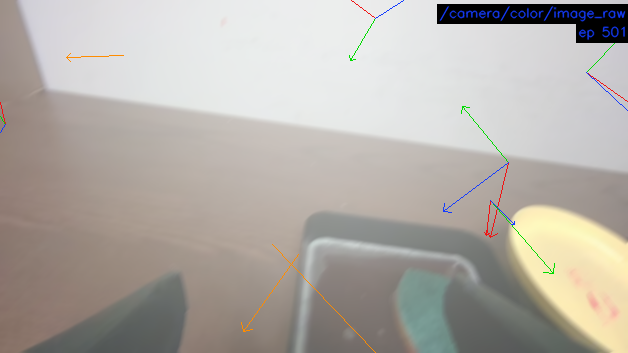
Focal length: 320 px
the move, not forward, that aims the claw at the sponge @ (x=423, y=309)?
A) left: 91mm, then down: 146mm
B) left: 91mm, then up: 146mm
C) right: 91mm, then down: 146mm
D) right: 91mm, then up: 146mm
C) right: 91mm, then down: 146mm
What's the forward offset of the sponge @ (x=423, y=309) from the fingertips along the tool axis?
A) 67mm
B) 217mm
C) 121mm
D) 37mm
C) 121mm
